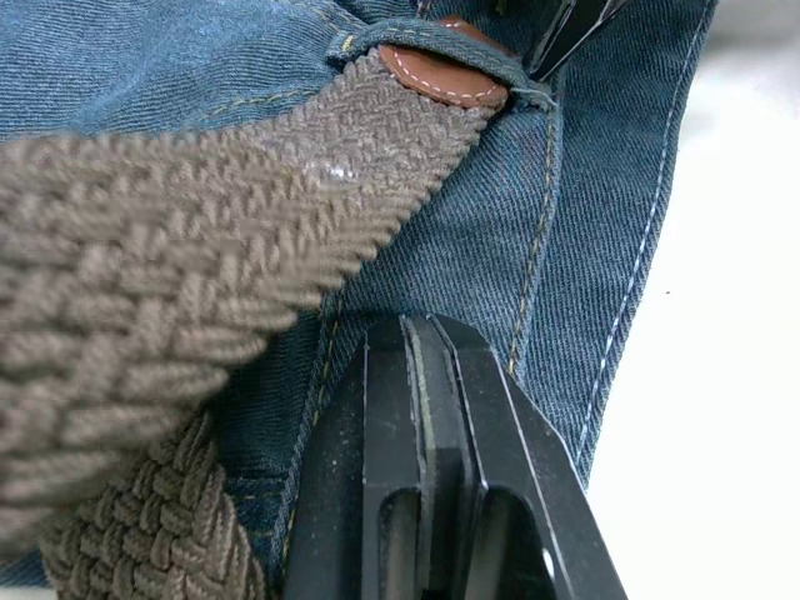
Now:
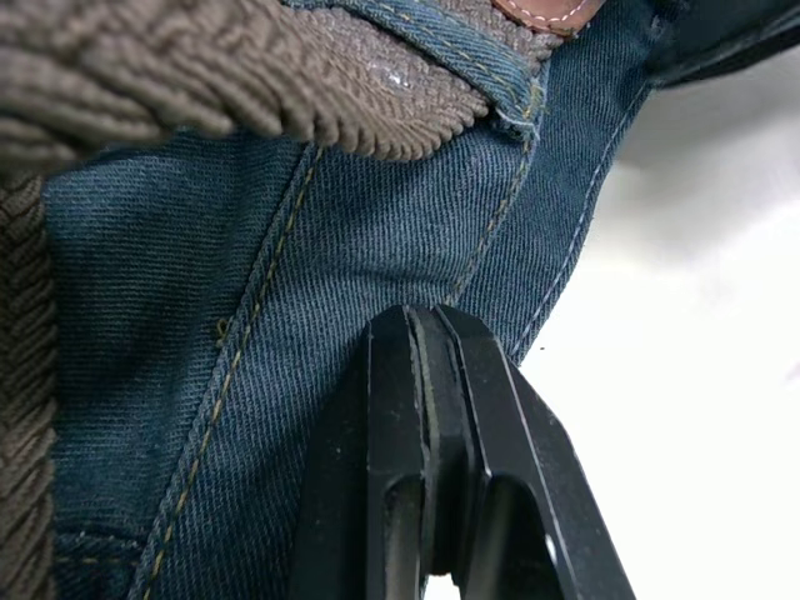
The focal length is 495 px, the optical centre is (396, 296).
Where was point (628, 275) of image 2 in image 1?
[734, 217]
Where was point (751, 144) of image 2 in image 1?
out of view
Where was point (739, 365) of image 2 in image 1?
out of view
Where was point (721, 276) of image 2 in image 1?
out of view
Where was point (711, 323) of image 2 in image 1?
out of view
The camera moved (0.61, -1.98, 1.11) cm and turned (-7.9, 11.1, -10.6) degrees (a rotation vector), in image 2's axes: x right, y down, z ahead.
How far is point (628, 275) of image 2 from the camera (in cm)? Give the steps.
In image 1: (734, 217)
Lens distortion: too large to triangulate
Depth ≈ 13.3 cm
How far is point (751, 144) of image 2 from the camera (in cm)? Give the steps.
In image 1: out of view, so can't triangulate
Depth ≈ 15.9 cm
